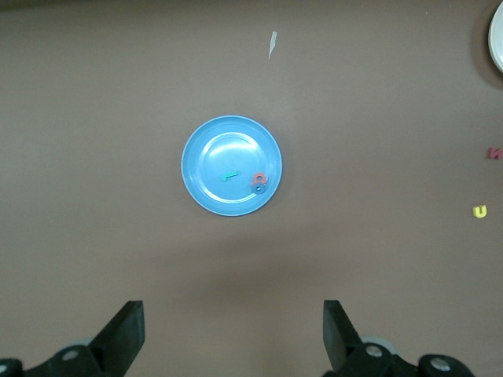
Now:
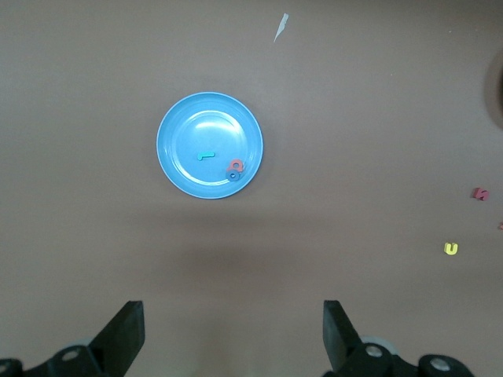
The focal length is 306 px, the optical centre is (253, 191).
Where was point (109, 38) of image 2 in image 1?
[120, 90]
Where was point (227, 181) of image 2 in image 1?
[254, 195]
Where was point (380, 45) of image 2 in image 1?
[366, 39]
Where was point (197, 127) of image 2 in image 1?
[216, 151]
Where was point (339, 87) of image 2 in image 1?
[337, 85]
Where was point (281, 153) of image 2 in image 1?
[298, 158]
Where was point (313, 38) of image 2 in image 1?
[304, 46]
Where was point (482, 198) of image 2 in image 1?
[496, 157]
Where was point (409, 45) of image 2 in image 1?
[392, 33]
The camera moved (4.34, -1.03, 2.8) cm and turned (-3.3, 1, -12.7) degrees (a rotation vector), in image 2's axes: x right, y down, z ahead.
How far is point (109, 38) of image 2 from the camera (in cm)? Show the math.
In image 1: (120, 90)
Lens distortion: small
Without the rotation = (120, 90) rotated by (3.3, -1, 12.7) degrees = (139, 41)
Disparity in x = 139 - 109 = 30 px
Pixels from centre = 139 - 253 = -114 px
Depth = (focal length · move right - pixels from centre · move ahead) / disparity = (306 · 4.34 - (-114) · 2.8) / 30 = (1328.04 - (-319.2)) / 30 = 1647.24 / 30 = 54.9 cm
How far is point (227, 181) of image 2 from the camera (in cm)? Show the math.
In image 1: (254, 195)
Lens distortion: small
Without the rotation = (254, 195) rotated by (3.3, -1, 12.7) degrees = (250, 177)
Disparity in x = 250 - 227 = 23 px
Pixels from centre = 250 - 253 = -3 px
Depth = (focal length · move right - pixels from centre · move ahead) / disparity = (306 · 4.34 - (-3) · 2.8) / 23 = (1328.04 - (-8.4)) / 23 = 1336.44 / 23 = 58.1 cm
